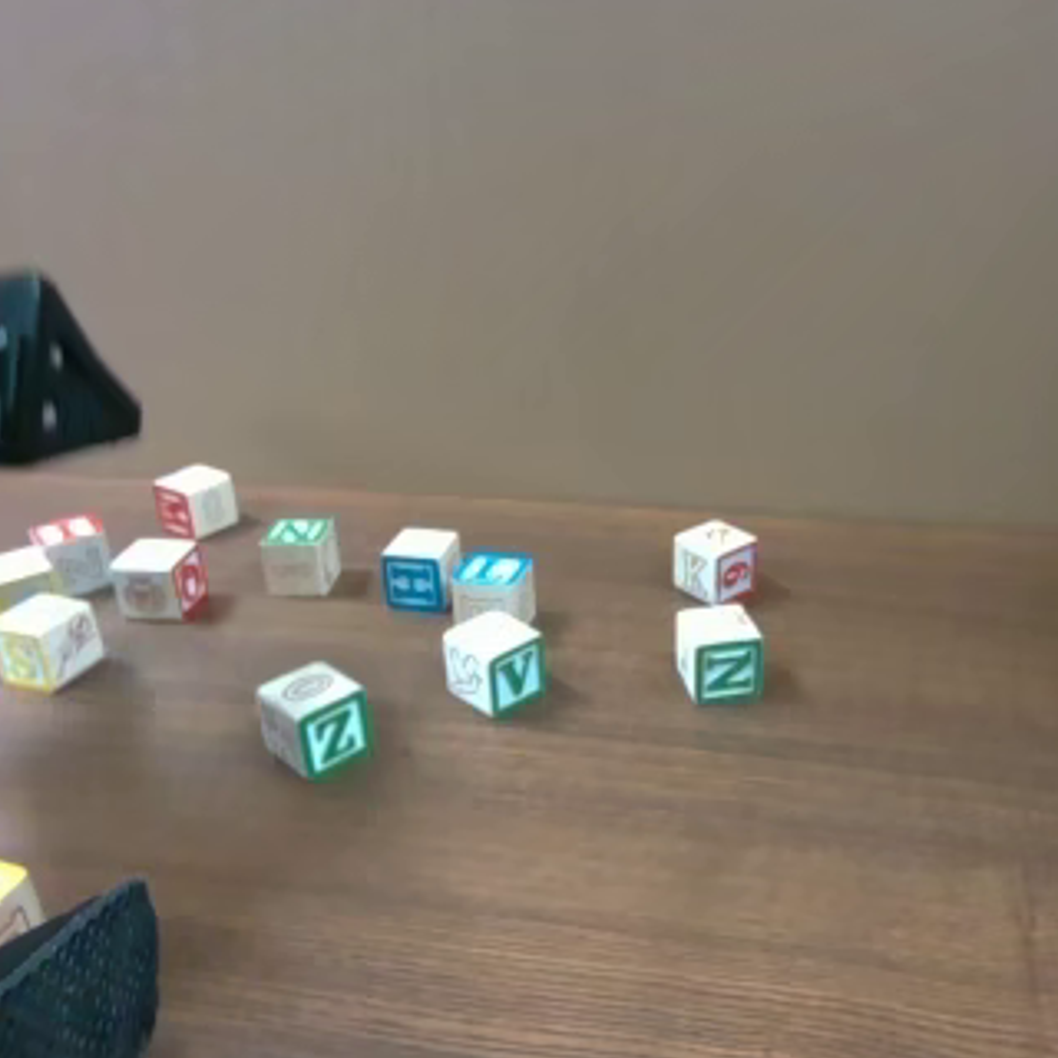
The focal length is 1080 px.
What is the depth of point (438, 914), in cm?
34.9
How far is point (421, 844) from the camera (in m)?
0.38
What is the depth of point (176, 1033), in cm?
30.7
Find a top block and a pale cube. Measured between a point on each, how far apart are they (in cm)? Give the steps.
Top block: pixel (196, 494), depth ~ 59.2 cm
Pale cube: pixel (490, 646), depth ~ 44.2 cm
Gap in the image plane ~ 20.2 cm
Depth gap = 59.2 - 44.2 = 15.0 cm
Total distance = sqrt(gap in the image plane**2 + depth gap**2) = sqrt(20.2**2 + 15.0**2) = 25.2 cm
